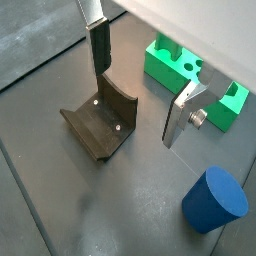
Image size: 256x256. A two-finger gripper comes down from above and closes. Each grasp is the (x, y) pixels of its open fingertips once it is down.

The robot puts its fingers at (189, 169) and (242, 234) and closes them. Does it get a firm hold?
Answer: Yes

